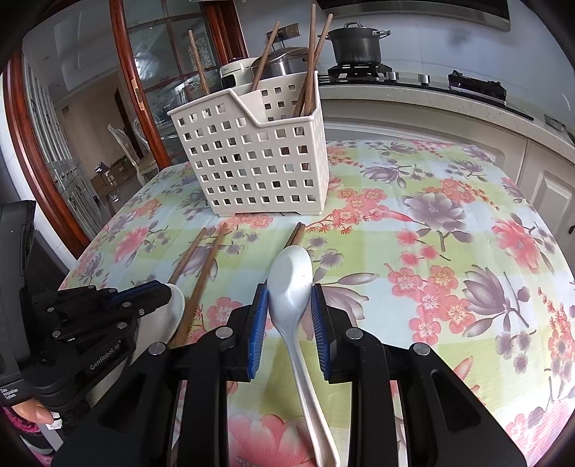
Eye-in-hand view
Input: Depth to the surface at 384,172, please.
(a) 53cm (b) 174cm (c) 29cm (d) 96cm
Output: c
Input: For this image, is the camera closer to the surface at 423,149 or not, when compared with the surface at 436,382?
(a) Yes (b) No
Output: b
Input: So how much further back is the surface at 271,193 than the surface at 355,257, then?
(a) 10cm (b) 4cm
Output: b
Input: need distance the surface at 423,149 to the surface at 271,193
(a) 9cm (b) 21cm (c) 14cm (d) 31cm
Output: d
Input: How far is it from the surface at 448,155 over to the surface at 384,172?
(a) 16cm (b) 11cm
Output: a
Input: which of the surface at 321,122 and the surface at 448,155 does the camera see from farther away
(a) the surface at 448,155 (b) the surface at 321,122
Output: a
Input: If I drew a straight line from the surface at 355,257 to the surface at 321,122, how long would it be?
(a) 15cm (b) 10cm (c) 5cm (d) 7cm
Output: a
